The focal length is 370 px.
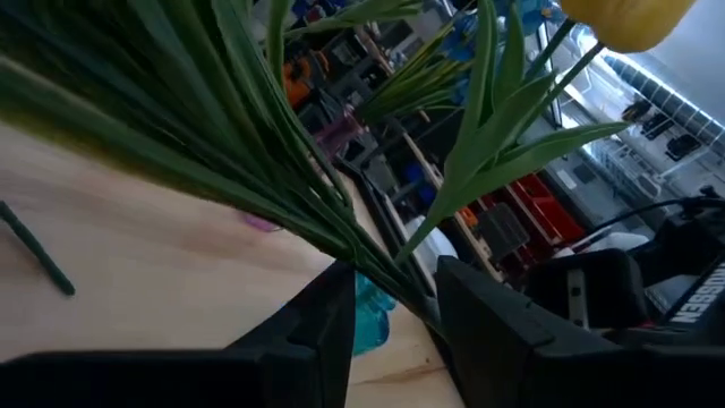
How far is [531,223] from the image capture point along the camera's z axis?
11.198 ft

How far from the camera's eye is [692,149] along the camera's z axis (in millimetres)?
3421

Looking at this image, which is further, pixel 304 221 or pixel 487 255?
pixel 487 255

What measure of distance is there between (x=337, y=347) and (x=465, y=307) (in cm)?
2.9

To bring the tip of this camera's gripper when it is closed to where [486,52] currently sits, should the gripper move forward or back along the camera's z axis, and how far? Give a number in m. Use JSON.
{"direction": "forward", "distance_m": 0.063}

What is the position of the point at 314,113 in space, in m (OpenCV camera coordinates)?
(-0.337, -0.624, 2.452)

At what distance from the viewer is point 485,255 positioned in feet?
9.27

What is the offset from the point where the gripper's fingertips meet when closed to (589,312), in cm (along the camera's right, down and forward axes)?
(12.7, 4.5, 11.3)

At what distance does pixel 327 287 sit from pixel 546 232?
3664mm

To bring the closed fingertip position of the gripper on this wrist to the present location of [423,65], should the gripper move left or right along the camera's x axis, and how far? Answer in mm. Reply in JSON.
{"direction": "right", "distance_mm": 38}

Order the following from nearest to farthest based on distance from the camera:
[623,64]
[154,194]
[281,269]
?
[154,194], [281,269], [623,64]

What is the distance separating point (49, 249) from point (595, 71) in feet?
16.19

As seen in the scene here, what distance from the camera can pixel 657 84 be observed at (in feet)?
10.48

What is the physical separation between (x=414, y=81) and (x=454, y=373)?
477mm

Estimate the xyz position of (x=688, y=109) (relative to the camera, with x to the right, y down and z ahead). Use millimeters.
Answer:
(2722, -824, 3055)

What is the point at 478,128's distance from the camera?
0.586 feet

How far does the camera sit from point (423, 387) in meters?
0.47

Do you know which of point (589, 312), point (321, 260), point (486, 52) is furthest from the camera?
point (321, 260)

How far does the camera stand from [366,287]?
27.2 centimetres

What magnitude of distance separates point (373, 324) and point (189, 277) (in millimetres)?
138

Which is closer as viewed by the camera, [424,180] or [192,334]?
[192,334]

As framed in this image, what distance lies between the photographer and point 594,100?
4.03 meters

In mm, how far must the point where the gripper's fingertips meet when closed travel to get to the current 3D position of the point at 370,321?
170

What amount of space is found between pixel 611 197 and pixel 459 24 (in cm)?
438.3

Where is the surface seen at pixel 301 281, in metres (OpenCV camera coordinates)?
(-0.066, 0.078, 0.384)

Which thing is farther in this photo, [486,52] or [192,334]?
[192,334]

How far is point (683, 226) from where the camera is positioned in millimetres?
406
